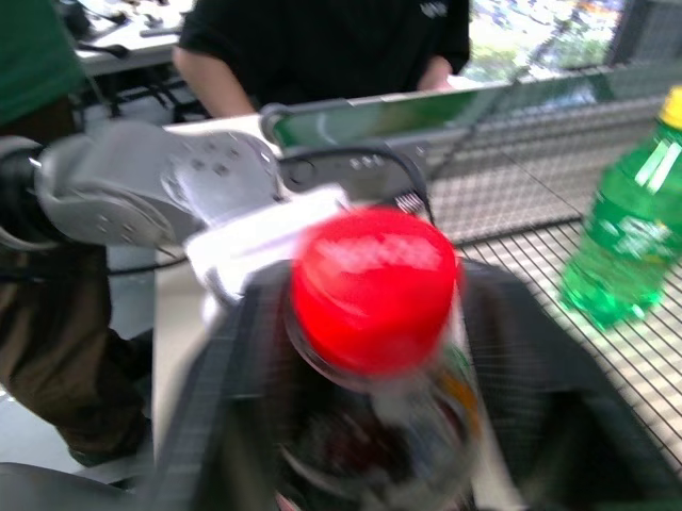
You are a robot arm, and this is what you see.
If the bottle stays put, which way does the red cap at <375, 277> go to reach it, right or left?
right

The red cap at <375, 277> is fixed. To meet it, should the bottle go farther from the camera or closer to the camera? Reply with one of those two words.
closer

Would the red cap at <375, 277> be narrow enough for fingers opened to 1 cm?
nope

